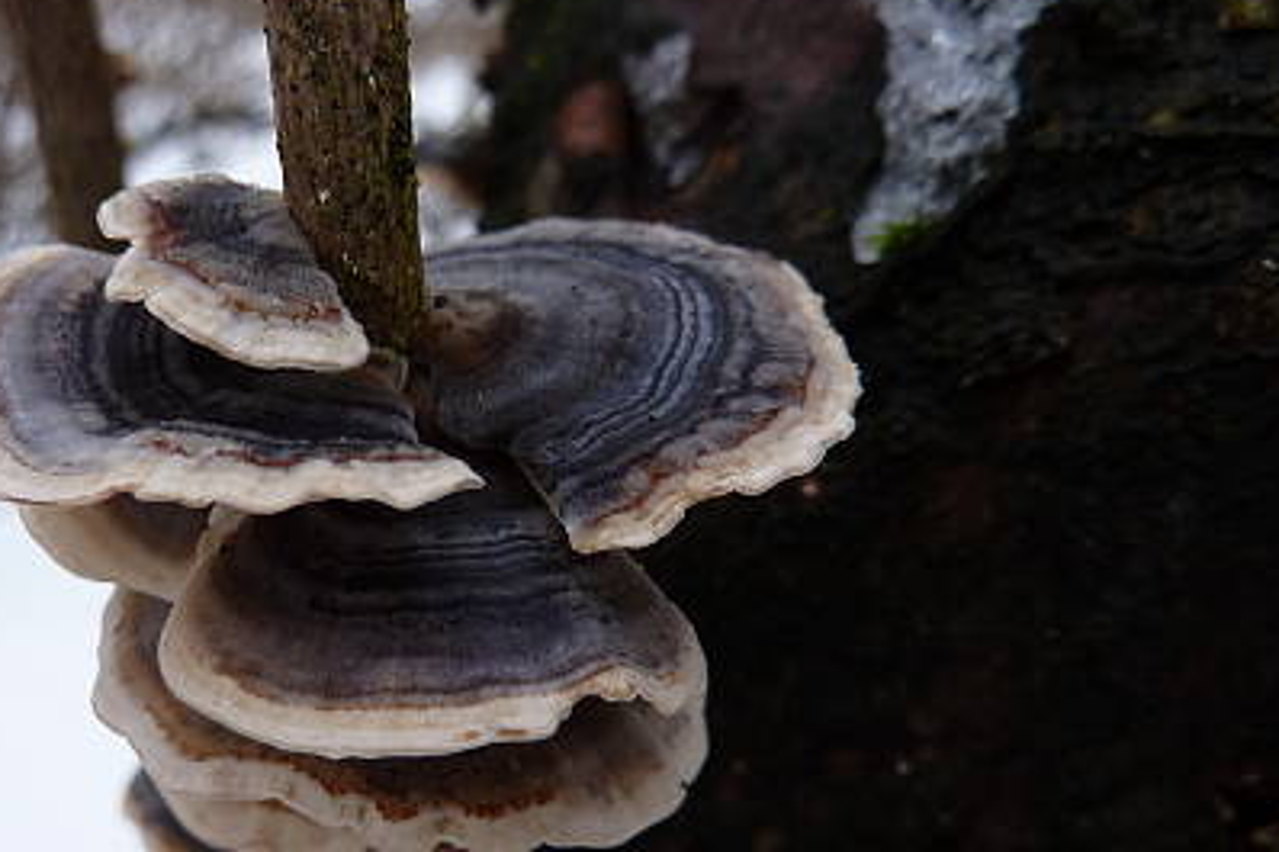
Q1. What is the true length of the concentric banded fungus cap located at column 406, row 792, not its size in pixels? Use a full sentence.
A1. Based on the photo, the length of the concentric banded fungus cap located at column 406, row 792 is estimated at 54 millimeters.

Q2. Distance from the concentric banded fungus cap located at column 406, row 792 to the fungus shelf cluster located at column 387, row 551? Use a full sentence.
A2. The estimated distance from the concentric banded fungus cap located at column 406, row 792 to the fungus shelf cluster located at column 387, row 551 is 23 millimeters.

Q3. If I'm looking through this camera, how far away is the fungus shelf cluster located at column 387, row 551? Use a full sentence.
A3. From the viewpoint of this photo, the fungus shelf cluster located at column 387, row 551 is 156 millimeters away.

